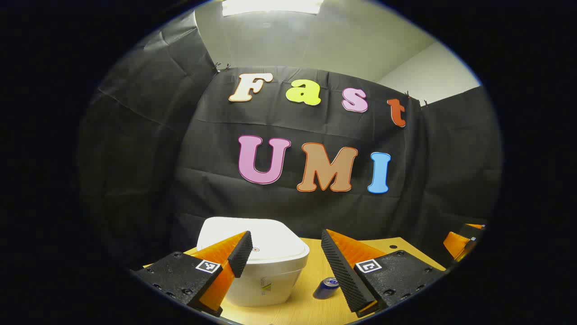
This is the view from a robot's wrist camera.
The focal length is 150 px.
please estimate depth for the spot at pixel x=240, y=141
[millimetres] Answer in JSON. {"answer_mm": 757}
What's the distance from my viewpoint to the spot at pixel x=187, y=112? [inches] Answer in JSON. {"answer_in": 27.2}
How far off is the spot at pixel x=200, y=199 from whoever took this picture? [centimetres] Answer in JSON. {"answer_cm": 74.0}
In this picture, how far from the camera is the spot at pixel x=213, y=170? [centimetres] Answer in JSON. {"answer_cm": 75.1}
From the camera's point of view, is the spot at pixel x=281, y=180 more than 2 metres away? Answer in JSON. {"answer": false}
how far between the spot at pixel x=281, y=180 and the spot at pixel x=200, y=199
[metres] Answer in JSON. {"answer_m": 0.531}
